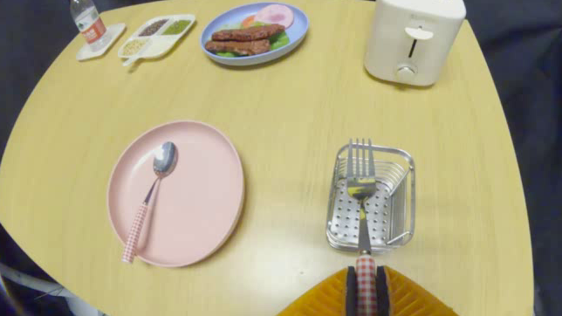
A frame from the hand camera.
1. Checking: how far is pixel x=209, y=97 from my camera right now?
Approx. 44.4 cm.
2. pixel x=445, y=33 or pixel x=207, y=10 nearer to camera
Pixel x=445, y=33.
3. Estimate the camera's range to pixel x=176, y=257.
Approx. 30.9 cm.
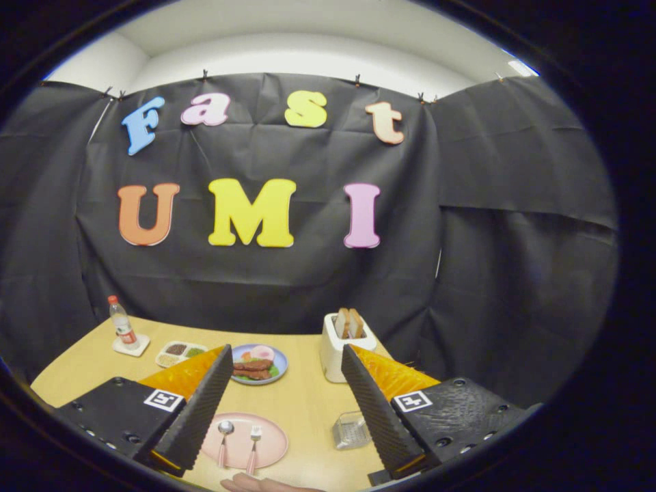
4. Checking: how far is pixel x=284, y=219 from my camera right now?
Approx. 85.6 cm.
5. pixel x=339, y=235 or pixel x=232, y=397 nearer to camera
Pixel x=232, y=397.
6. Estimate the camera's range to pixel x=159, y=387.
Approx. 5.7 cm.
